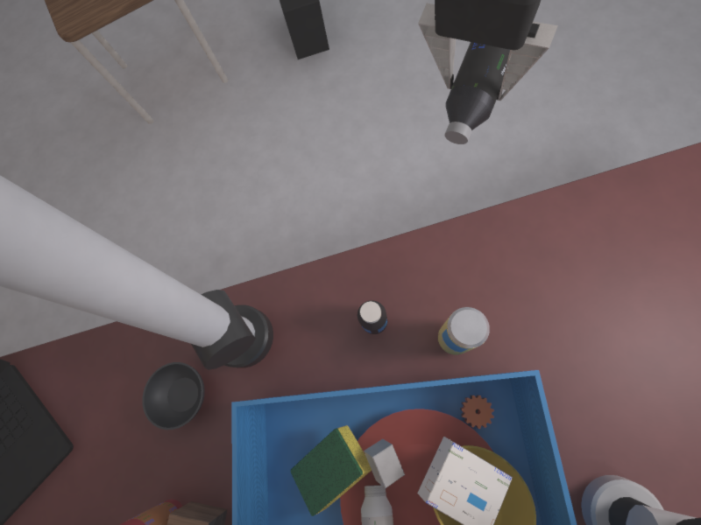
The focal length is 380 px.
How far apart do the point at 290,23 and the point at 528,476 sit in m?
1.689

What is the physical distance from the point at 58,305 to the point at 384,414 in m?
1.494

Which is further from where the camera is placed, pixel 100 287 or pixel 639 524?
pixel 639 524

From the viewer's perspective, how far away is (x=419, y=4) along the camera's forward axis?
1725mm

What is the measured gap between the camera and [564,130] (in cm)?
145.4

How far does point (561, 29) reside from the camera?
5.228ft

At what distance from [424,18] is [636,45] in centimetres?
167.5

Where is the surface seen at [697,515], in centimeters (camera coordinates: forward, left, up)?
(51.2, -46.5, -34.0)

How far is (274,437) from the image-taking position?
60.2 cm

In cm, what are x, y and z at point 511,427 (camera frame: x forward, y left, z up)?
(56.7, -23.9, -24.5)

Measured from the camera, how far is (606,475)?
532 mm

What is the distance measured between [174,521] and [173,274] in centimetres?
108.5

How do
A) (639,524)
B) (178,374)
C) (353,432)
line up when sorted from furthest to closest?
(178,374), (353,432), (639,524)

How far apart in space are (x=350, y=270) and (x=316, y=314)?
9.7 cm

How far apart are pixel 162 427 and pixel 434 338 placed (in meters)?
0.451

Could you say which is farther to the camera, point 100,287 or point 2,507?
point 2,507

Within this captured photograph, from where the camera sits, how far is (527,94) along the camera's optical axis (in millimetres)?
1521

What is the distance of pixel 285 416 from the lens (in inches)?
24.01

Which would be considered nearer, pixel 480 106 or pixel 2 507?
pixel 480 106

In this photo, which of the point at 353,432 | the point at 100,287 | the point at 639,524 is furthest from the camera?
the point at 353,432

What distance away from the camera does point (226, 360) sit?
1.828 feet

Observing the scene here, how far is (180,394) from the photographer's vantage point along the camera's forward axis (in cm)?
63.9

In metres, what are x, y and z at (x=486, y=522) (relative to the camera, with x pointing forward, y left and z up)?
(0.463, -0.165, -0.316)
